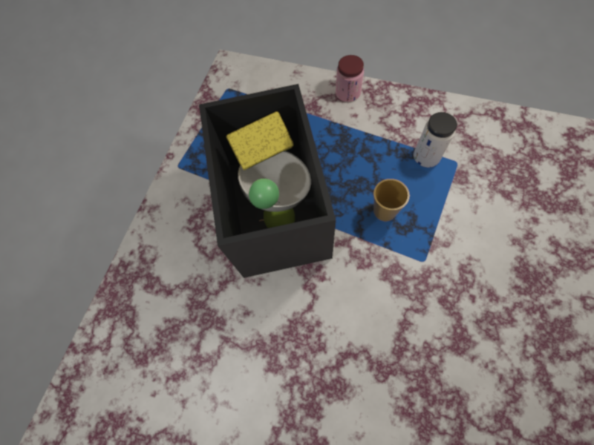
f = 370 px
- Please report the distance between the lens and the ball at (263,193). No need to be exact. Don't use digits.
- Sixty-six centimetres
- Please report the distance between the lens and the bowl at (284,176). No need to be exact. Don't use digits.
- Eighty-two centimetres
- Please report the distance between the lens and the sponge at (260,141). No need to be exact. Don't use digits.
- Seventy-two centimetres
